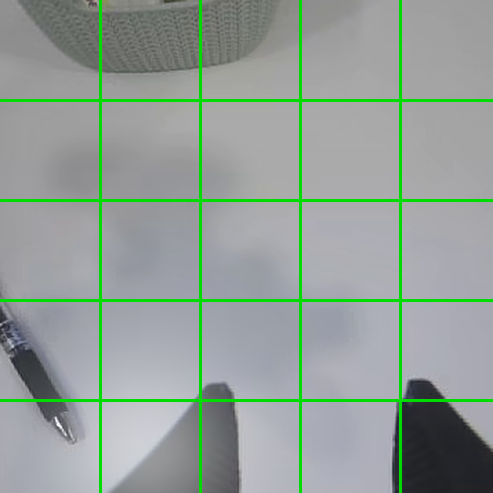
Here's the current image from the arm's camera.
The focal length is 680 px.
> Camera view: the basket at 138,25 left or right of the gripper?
left
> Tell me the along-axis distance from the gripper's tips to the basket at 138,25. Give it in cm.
27.3 centimeters
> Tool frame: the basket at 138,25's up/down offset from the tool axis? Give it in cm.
3.8 centimeters up
